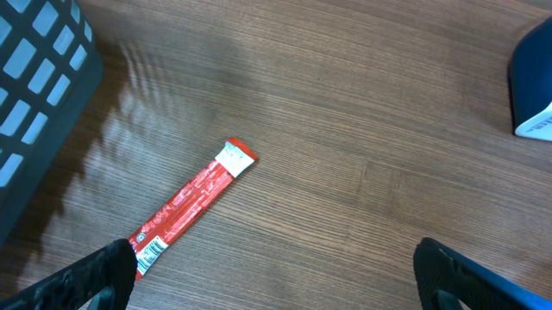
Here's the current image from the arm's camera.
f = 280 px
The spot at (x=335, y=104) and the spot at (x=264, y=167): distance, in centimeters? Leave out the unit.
10.4
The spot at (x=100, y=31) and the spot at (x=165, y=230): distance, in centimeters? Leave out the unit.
23.5
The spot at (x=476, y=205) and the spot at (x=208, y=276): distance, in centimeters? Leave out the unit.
27.3
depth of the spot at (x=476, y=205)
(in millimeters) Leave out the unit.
284
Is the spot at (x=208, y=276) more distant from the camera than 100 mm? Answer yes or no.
yes
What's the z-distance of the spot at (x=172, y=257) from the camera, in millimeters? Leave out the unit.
249
